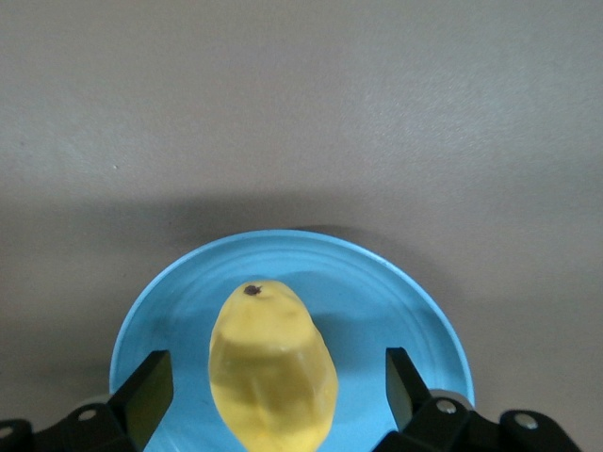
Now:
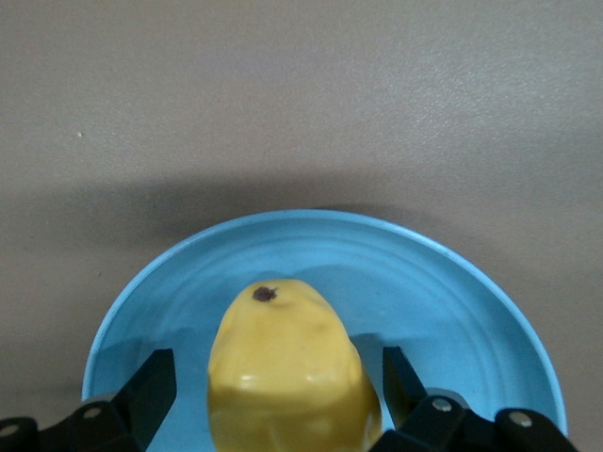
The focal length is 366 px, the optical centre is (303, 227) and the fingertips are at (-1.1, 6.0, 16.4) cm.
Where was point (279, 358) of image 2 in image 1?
[262, 336]
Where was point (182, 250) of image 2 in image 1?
[190, 259]
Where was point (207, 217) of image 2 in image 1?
[211, 233]
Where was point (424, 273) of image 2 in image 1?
[374, 278]
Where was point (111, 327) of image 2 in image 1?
[136, 316]
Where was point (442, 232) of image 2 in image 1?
[389, 248]
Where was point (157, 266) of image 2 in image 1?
[173, 270]
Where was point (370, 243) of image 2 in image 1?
[334, 255]
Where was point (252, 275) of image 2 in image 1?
[244, 277]
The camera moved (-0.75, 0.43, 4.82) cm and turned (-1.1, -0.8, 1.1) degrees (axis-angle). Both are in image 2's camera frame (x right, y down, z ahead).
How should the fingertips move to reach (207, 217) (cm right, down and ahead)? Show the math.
In image 1: (211, 233)
Lens distortion: small, but the point shifts too little to triangulate reliably
Depth by eye ~ 16.0 cm
Right of the camera = (x - centre x) * depth / focal length = (207 - 303) * 16.0 / 366 = -4.2 cm
Down from the camera = (y - centre y) * depth / focal length = (217 - 227) * 16.0 / 366 = -0.4 cm
From the fingertips = (right, down, depth) - fingertips = (-4.2, -0.4, 16.0) - (-1.1, 6.0, 16.4) = (-3.1, -6.4, -0.4) cm
Between the fingers? no
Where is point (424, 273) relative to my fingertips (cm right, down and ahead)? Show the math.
In image 1: (374, 278)
Lens distortion: small
Corrected for the turn = (374, 278) rotated by (1.1, 0.8, -1.1) degrees = (380, 270)
Shift in x = 380 - 424 = -44 px
Pixels from centre = 380 - 303 = 77 px
Depth = (focal length * move right - pixels from centre * move ahead) / shift = (366 * (-0.75) - 77 * 4.82) / (-44) = (-274.5 - 371.14) / (-44) = -645.64 / (-44) = 14.7 cm
Right of the camera = (x - centre x) * depth / focal length = (424 - 303) * 14.7 / 366 = 4.9 cm
Down from the camera = (y - centre y) * depth / focal length = (273 - 227) * 14.7 / 366 = 1.8 cm
From the fingertips = (right, down, depth) - fingertips = (4.9, 1.8, 14.7) - (-1.1, 6.0, 16.4) = (6.0, -4.2, -1.7) cm
Between the fingers? no
